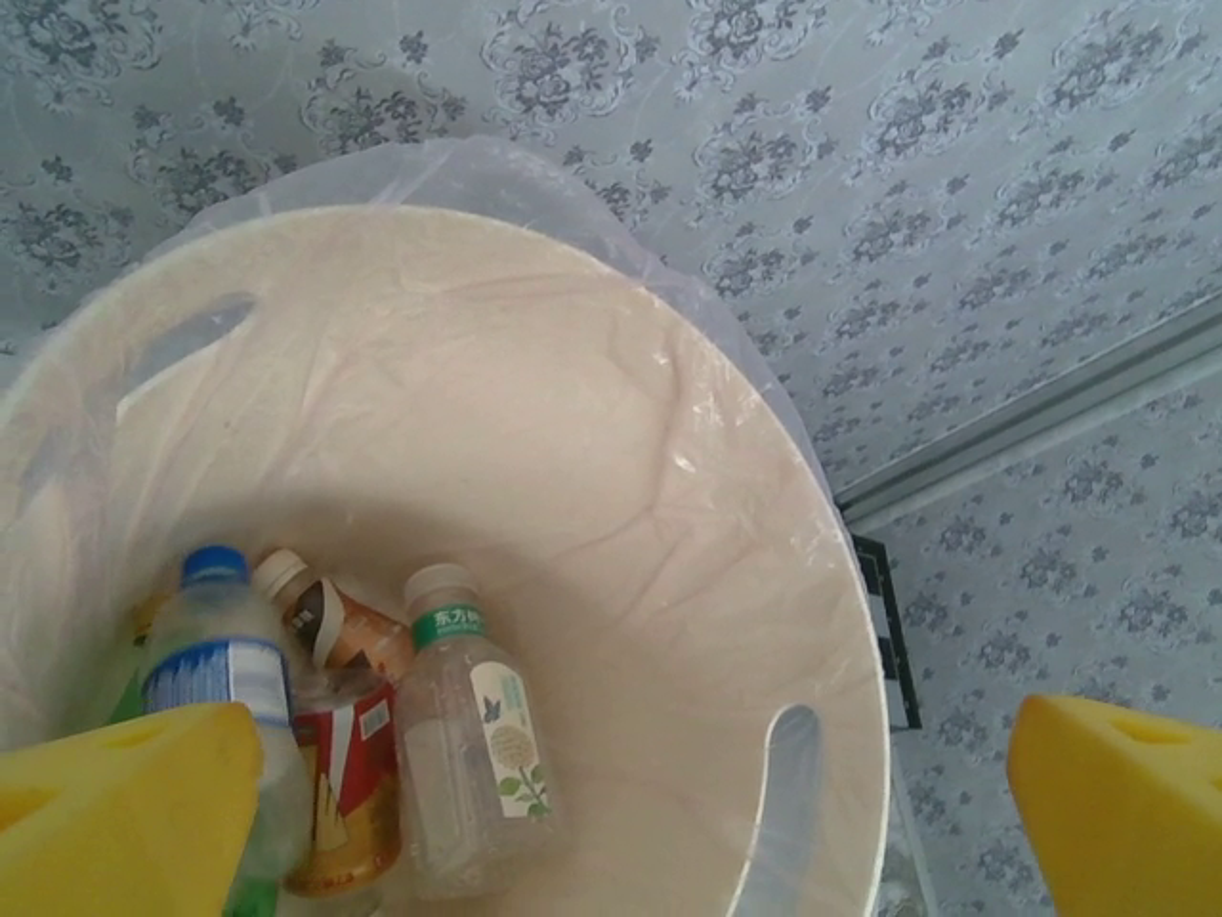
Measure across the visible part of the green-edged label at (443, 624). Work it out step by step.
Actual size ~ 3.4 cm
Edge pixels: (413, 632), (480, 616)
Apparent size = sqrt((480 - 413)**2 + (632 - 616)**2) = 69 px
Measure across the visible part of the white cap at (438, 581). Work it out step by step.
Actual size ~ 3.5 cm
Edge pixels: (406, 588), (470, 576)
Apparent size = sqrt((470 - 406)**2 + (588 - 576)**2) = 65 px
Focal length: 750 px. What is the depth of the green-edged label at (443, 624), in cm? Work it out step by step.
Distance = focal length * actual size / apparent size = 750 * 3.4 / 69 = 37.0 cm
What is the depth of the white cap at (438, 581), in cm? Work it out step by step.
Distance = focal length * actual size / apparent size = 750 * 3.5 / 65 = 40.4 cm
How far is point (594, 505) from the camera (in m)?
0.36
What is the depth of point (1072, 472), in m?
0.66
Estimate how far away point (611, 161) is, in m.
0.37
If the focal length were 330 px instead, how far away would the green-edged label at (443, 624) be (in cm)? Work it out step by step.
Distance = focal length * actual size / apparent size = 330 * 3.4 / 69 = 16.3 cm
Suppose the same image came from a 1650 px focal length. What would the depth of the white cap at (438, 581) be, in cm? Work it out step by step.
Distance = focal length * actual size / apparent size = 1650 * 3.5 / 65 = 88.8 cm
